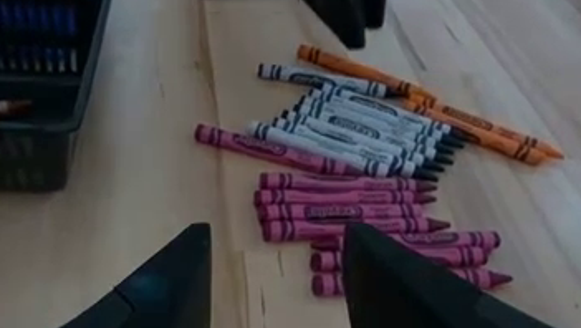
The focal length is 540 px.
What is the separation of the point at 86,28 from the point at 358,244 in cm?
23.4

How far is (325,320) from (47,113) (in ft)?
0.580

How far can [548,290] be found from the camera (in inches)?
10.20

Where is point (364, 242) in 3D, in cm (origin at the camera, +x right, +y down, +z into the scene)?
(1.3, 1.4, 9.7)

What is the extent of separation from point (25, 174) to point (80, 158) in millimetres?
36

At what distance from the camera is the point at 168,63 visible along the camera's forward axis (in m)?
0.327

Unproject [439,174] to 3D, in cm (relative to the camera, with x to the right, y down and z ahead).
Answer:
(7.8, 0.6, 30.0)

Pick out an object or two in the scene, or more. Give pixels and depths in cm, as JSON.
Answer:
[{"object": "crayons", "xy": [369, 151], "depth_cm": 29.2}]

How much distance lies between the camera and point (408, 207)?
0.269 m

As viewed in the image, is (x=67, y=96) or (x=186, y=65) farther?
(x=186, y=65)

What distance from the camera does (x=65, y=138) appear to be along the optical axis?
209mm

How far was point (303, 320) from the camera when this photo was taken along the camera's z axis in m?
0.222

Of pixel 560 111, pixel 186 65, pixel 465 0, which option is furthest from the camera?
pixel 465 0

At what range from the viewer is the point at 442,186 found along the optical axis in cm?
29.5

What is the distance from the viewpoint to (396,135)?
30.6cm

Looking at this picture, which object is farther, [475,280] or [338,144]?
[338,144]

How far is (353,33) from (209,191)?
0.132 metres

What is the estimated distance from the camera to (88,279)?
21.4cm
